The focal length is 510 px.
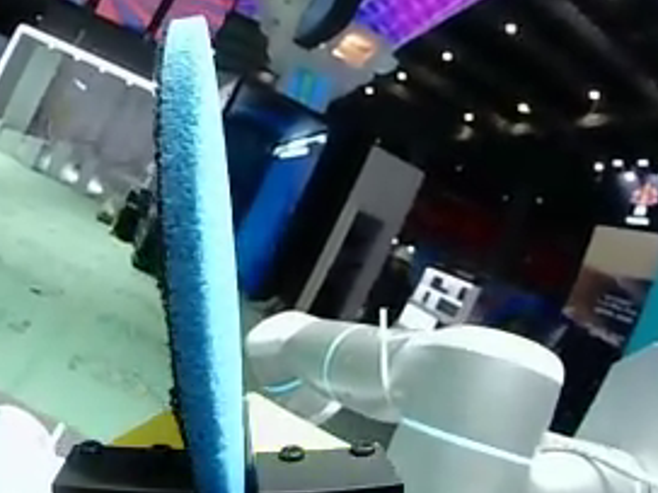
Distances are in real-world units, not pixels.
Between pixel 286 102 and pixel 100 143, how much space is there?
8.920 ft

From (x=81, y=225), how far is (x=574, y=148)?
7.094 metres

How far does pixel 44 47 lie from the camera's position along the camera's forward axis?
20.639 ft

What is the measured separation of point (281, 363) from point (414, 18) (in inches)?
251.44

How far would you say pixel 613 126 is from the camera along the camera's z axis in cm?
657.4

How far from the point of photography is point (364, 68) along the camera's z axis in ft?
23.015

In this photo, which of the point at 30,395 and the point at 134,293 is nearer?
the point at 30,395

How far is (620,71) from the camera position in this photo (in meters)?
5.572

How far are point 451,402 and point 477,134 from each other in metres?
7.370

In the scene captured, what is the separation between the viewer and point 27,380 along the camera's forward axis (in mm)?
2255

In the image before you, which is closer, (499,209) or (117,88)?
(117,88)

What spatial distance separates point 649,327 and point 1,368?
3252 mm

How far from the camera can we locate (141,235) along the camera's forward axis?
6014 millimetres

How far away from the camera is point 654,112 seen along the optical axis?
587.4 centimetres

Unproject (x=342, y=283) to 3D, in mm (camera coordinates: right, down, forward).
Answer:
(179, 493, 6760)

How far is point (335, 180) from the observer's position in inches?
273.88

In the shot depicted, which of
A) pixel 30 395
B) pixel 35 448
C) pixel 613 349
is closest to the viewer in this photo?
pixel 35 448

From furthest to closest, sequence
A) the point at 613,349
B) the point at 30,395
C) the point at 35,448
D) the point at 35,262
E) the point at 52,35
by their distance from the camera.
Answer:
the point at 52,35 > the point at 613,349 > the point at 35,262 > the point at 30,395 > the point at 35,448

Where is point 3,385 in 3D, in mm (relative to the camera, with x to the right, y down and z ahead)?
(-1541, 712, 2057)

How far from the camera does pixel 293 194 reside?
22.648 ft

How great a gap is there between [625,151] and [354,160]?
4217 mm

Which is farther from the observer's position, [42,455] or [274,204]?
[274,204]

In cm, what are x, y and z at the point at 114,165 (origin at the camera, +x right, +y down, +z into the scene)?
(-299.3, -112.9, 669.5)
